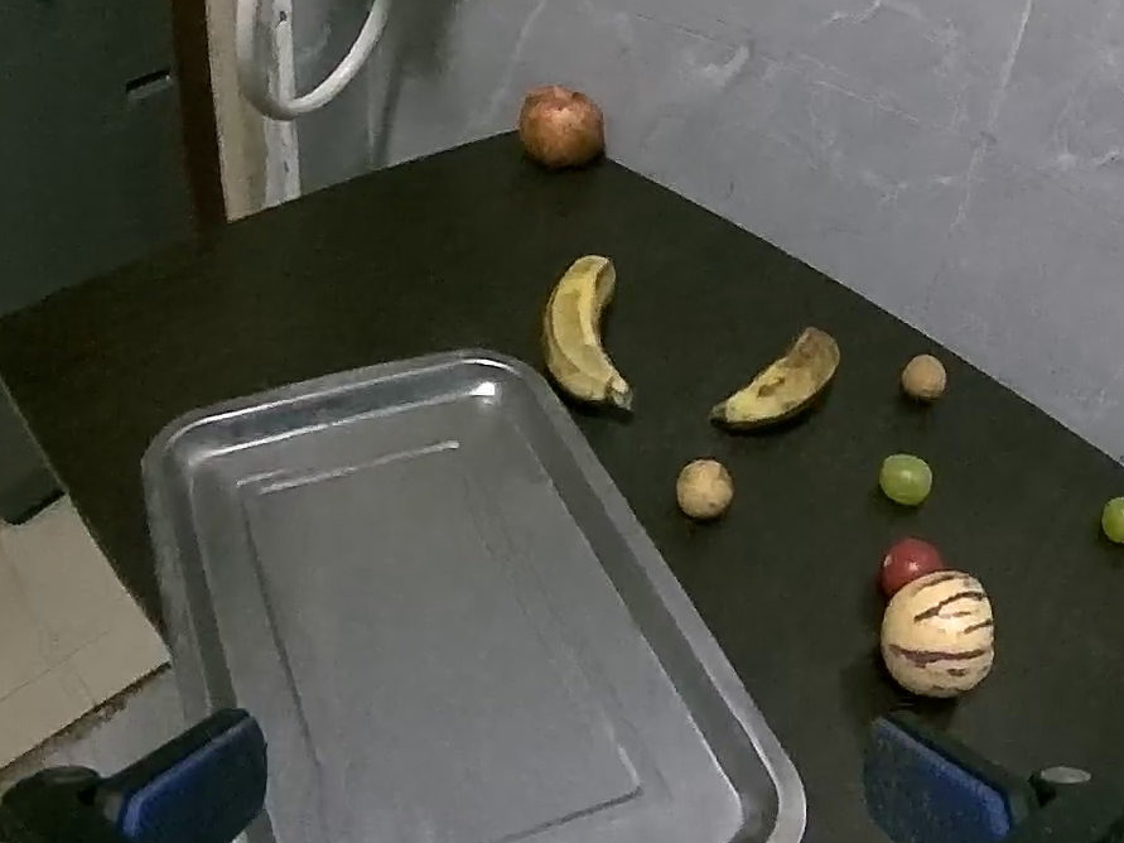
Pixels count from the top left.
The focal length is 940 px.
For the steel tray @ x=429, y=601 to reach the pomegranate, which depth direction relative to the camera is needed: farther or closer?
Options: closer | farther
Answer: farther
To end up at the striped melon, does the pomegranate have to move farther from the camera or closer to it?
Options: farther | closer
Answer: closer
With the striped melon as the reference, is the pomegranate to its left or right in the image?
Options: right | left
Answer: left
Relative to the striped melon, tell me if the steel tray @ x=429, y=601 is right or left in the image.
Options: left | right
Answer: left
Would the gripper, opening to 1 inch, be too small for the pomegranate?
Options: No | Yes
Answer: Yes
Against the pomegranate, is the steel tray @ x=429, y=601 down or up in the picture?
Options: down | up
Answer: down
